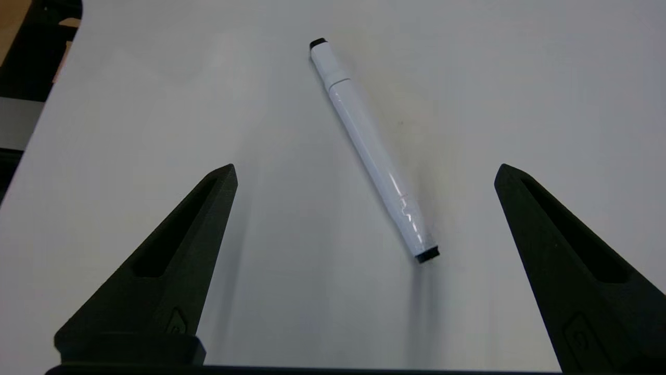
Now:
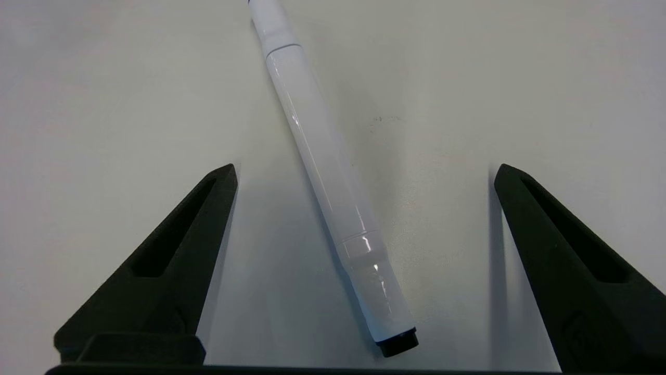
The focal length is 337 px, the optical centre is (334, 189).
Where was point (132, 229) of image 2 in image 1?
[251, 205]
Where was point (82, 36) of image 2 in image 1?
[189, 75]
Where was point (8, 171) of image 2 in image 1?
[163, 171]
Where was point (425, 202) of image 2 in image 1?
[433, 179]
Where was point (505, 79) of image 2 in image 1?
[479, 96]
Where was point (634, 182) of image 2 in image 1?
[559, 160]
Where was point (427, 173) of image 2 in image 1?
[433, 160]
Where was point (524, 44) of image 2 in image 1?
[490, 70]
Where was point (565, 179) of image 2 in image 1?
[517, 160]
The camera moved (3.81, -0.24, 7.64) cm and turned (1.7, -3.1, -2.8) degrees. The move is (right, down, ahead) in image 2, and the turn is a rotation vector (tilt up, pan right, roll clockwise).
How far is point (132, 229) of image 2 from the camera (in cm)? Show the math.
Same point in image 1: (251, 205)
Lens distortion: small
Corrected for the turn = (251, 205) rotated by (-1.7, 3.1, 2.8) degrees = (269, 211)
Shift in x = 269 − 132 = 137 px
Pixels from centre = 269 − 334 = -65 px
Depth = (focal length × move right − pixels from centre × move ahead) / shift = (337 × 3.81 − (-65) × 7.64) / 137 = (1283.97 − (-496.6)) / 137 = 1780.57 / 137 = 13.0 cm
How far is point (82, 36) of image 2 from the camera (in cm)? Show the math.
Same point in image 1: (189, 75)
Lens distortion: small
Corrected for the turn = (189, 75) rotated by (-1.7, 3.1, 2.8) degrees = (217, 82)
Shift in x = 217 − 82 = 135 px
Pixels from centre = 217 − 334 = -117 px
Depth = (focal length × move right − pixels from centre × move ahead) / shift = (337 × 3.81 − (-117) × 7.64) / 135 = (1283.97 − (-893.88)) / 135 = 2177.85 / 135 = 16.1 cm
